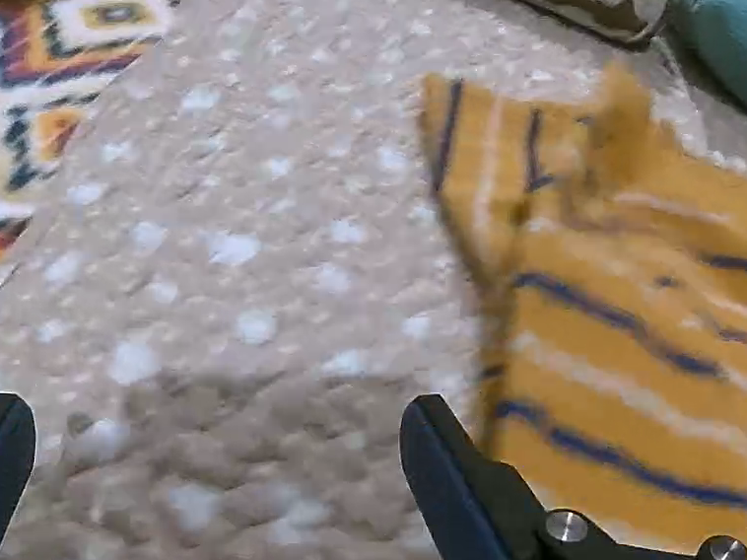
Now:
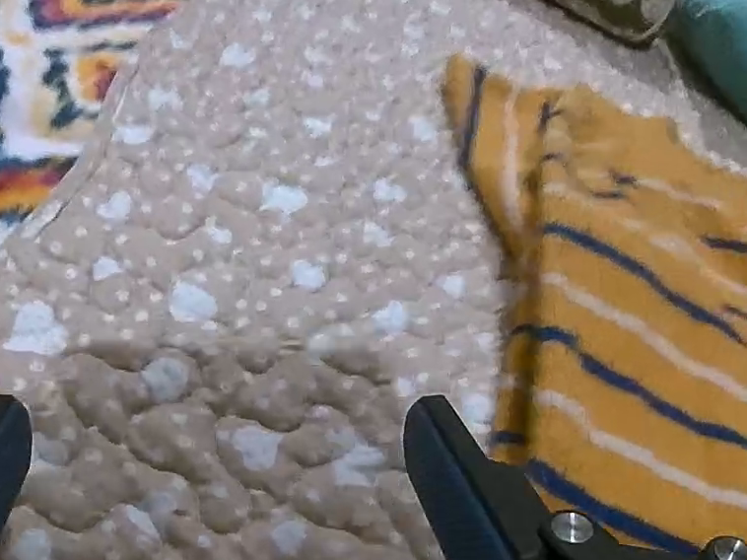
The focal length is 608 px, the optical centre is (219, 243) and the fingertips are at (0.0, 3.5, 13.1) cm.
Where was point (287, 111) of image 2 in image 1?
[245, 156]
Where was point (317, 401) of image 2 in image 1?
[260, 458]
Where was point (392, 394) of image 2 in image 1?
[342, 448]
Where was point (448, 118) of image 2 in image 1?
[421, 147]
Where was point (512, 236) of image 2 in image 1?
[484, 269]
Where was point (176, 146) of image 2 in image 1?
[127, 202]
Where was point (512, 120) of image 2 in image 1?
[492, 142]
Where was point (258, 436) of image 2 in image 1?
[198, 494]
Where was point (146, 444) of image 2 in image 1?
[82, 504]
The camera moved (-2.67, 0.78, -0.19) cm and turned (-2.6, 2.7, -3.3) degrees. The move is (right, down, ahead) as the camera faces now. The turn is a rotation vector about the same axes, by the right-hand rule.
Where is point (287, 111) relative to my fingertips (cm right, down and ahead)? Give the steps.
Same point in image 1: (245, 156)
Lens distortion: small
Corrected for the turn = (245, 156) rotated by (2.6, -2.7, 3.3) degrees = (222, 129)
Parallax in x = 222 - 287 = -65 px
Pixels from centre = 222 - 219 = 3 px
Depth = (focal length · move right - pixels from centre · move ahead) / parallax = (608 · (-2.67) - 3 · (-0.19)) / (-65) = (-1623.36 - (-0.57)) / (-65) = -1622.79 / (-65) = 25.0 cm
Right of the camera = (x - centre x) · depth / focal length = (287 - 219) · 25.0 / 608 = 2.8 cm
Down from the camera = (y - centre y) · depth / focal length = (111 - 243) · 25.0 / 608 = -5.4 cm
From the fingertips = (right, down, depth) - fingertips = (2.8, -5.4, 25.0) - (0.0, 3.5, 13.1) = (2.8, -8.9, 11.9) cm
Between the fingers? no
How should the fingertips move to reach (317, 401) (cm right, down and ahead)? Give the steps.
Same point in image 1: (260, 458)
Lens distortion: small
Corrected for the turn = (260, 458) rotated by (2.6, -2.7, 3.3) degrees = (219, 428)
Parallax in x = 219 - 317 = -98 px
Pixels from centre = 219 - 219 = 0 px
Depth = (focal length · move right - pixels from centre · move ahead) / parallax = (608 · (-2.67) - 0 · (-0.19)) / (-98) = (-1623.36 - 0) / (-98) = -1623.36 / (-98) = 16.6 cm
Right of the camera ≈ 2.8 cm
Down from the camera ≈ 4.5 cm
From the fingertips = (right, down, depth) - fingertips = (2.8, 4.5, 16.6) - (0.0, 3.5, 13.1) = (2.8, 1.0, 3.5) cm
Between the fingers? no
